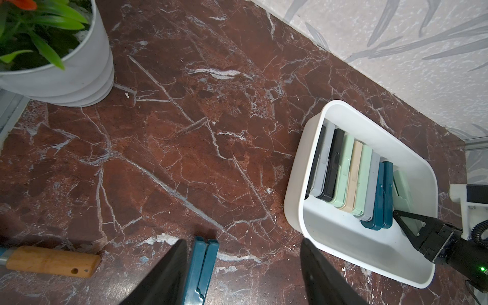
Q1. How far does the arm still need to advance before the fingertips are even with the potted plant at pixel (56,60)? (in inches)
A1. 3.7 in

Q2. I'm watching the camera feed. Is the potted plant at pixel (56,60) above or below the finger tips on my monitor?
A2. above

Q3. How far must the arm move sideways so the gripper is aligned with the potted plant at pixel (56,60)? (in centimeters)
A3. left: 15.4 cm

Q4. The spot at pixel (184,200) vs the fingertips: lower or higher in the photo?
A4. higher

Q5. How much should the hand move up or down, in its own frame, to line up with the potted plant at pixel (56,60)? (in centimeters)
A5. up: 8.7 cm

